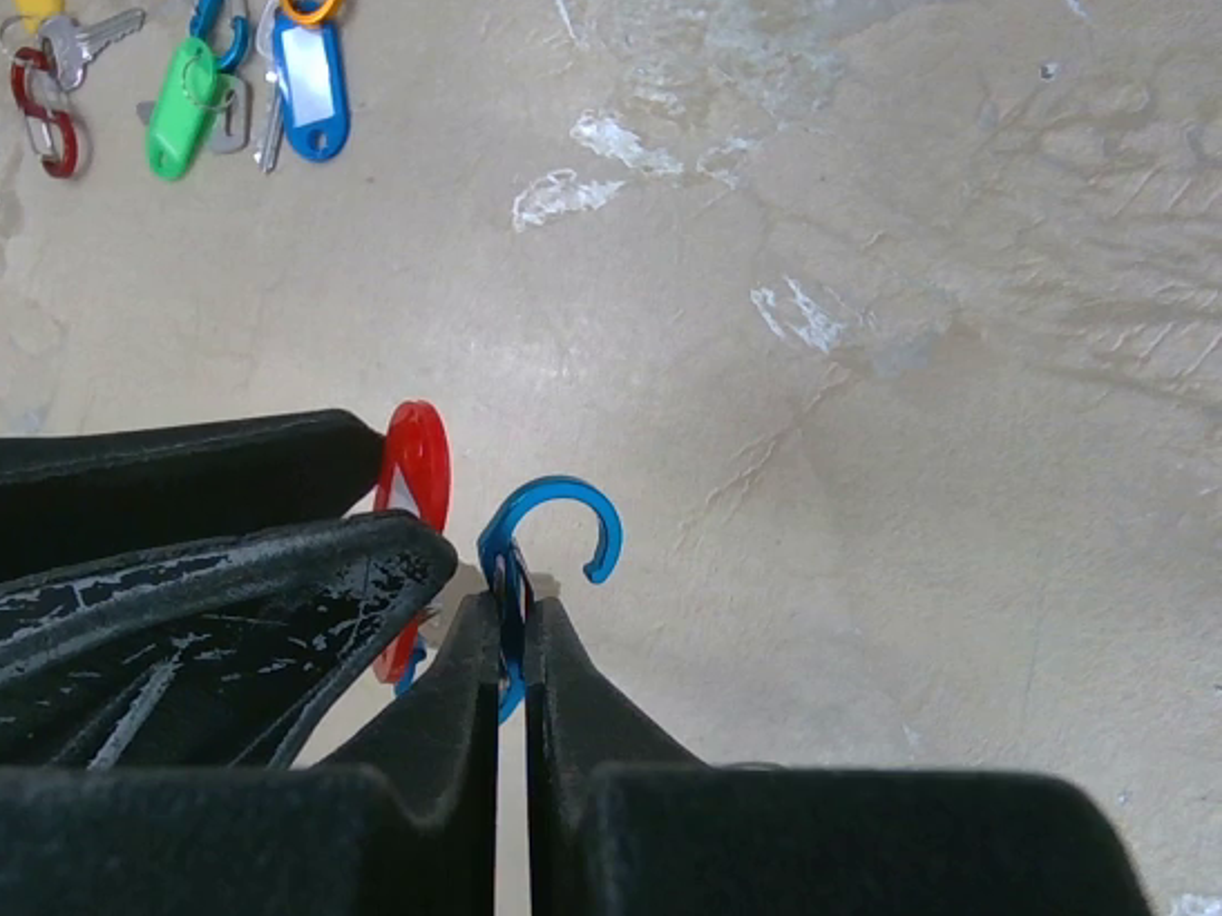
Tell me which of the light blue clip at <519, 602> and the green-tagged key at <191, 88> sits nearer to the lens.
light blue clip
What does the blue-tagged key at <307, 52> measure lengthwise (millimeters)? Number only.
40
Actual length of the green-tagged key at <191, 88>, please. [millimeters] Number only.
48
